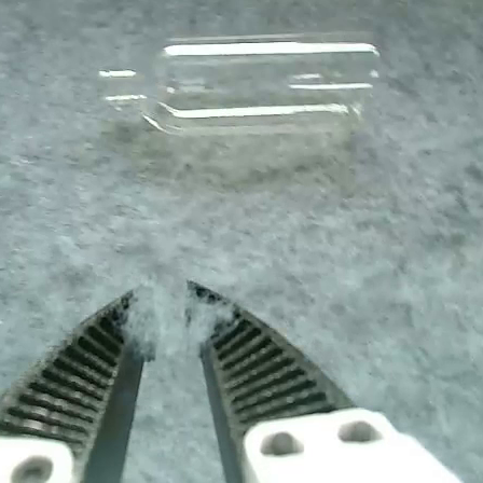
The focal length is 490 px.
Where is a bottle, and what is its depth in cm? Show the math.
Location: (297, 83)
Edges: (106, 90), (375, 81)
Span in pixels = sqrt((375 - 106)**2 + (90 - 81)**2) = 269 px
Physical span ~ 13.0 cm
Distance = focal length * physical span / span in pixels = 490 * 13.0 / 269 = 23.7 cm
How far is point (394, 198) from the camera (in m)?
0.208
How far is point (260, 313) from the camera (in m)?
0.185
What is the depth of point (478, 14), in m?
0.253
